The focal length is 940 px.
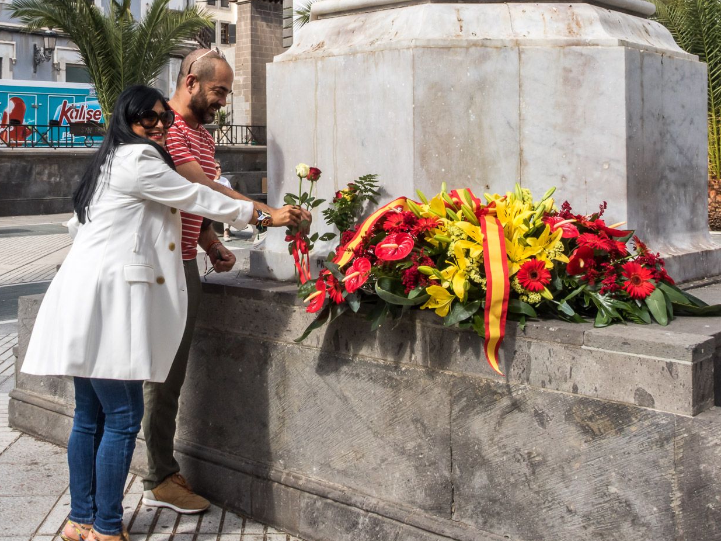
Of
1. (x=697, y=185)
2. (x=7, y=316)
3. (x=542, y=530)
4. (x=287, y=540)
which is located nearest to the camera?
(x=542, y=530)

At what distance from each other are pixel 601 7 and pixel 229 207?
6.18ft

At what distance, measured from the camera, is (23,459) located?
4.66 m

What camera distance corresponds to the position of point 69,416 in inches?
190

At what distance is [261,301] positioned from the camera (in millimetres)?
3859

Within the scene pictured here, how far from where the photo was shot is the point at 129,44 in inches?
740

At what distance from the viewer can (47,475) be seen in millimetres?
4406

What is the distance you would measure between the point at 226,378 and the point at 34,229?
48.1 ft

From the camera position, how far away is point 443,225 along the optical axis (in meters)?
3.26

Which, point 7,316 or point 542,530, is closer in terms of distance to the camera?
point 542,530

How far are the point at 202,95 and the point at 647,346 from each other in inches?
79.1

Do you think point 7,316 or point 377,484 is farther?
point 7,316

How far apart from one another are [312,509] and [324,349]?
2.05ft

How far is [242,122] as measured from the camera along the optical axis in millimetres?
36605

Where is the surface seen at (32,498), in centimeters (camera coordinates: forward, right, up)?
(409, -143, -100)

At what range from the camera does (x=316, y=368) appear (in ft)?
11.9

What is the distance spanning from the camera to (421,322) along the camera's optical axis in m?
3.24

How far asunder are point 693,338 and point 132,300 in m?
1.84

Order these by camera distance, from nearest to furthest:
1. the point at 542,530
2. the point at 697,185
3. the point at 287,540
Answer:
the point at 542,530 < the point at 287,540 < the point at 697,185

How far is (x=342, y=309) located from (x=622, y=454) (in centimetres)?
108

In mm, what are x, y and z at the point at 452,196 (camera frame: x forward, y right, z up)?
(3548, 344, 278)

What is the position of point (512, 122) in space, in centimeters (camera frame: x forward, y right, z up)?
(383, 61, 60)

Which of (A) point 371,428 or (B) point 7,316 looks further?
(B) point 7,316
